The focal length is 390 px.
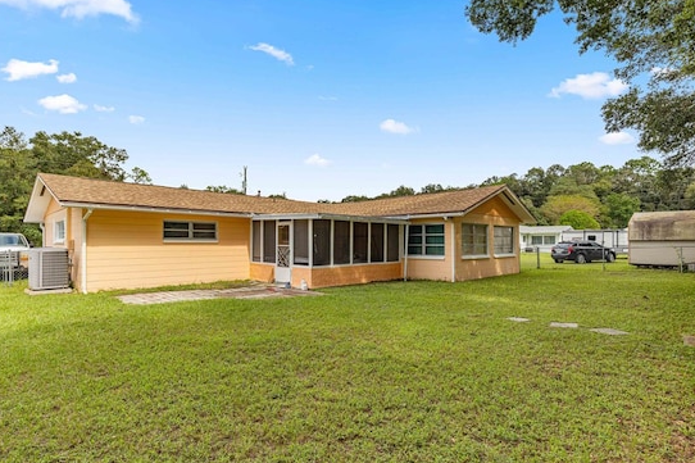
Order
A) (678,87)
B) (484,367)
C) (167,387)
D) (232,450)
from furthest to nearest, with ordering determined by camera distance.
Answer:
(678,87) > (484,367) > (167,387) > (232,450)

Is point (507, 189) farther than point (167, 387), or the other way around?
point (507, 189)

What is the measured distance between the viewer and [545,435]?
296 cm

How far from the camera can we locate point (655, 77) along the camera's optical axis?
12662 mm

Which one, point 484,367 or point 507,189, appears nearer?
point 484,367

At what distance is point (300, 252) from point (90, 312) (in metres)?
5.85

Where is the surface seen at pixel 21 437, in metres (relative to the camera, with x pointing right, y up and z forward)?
(-2.46, -1.56, 2.82)

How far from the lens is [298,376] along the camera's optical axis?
4.17 meters

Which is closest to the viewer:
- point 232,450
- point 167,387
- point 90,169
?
point 232,450

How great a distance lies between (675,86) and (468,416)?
14.5m

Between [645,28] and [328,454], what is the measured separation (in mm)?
11305

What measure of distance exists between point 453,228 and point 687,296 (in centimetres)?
622

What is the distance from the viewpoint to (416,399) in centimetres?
359

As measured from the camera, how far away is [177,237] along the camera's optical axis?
11.9 meters

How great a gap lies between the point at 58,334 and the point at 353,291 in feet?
22.4

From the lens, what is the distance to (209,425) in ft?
10.00

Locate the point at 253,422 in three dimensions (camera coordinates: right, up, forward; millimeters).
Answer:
(-771, -1559, 3113)

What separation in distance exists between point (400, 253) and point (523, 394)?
10.8 meters

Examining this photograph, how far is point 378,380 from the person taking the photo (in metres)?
4.09

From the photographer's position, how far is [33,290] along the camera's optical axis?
388 inches

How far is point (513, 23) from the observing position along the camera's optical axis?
31.2 feet

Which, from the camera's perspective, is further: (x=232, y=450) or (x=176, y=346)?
(x=176, y=346)

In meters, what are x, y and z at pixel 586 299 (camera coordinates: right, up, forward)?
(5.80, -1.66, 9.59)
